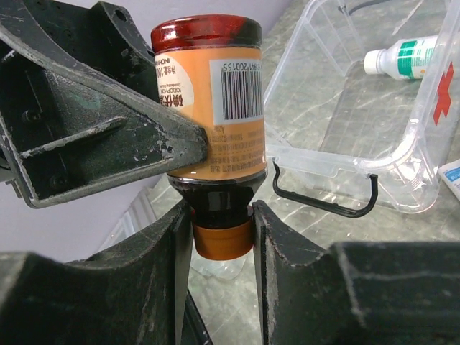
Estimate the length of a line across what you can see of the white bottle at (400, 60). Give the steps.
True size: about 4.4 cm
Edges: (398, 40), (403, 79)
Apparent size = sqrt((403 - 398)^2 + (79 - 40)^2) = 39 px
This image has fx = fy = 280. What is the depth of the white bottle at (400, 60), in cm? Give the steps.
Distance = focal length * true size / apparent size = 280 * 4.4 / 39 = 31.6 cm
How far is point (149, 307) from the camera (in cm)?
7.2
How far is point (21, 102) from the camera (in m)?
0.118
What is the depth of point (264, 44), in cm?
59.3
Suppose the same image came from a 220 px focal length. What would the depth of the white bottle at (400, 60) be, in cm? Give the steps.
Distance = focal length * true size / apparent size = 220 * 4.4 / 39 = 24.8 cm
